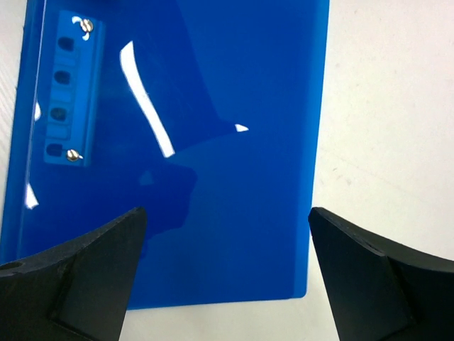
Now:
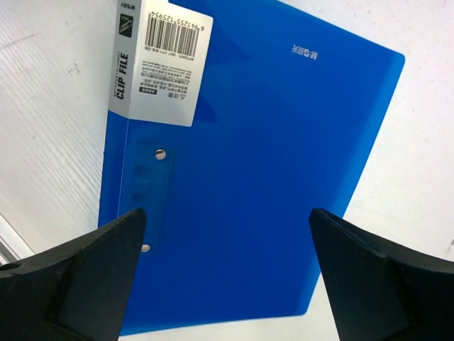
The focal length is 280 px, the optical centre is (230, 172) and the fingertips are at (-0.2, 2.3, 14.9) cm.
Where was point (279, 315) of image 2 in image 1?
[274, 297]
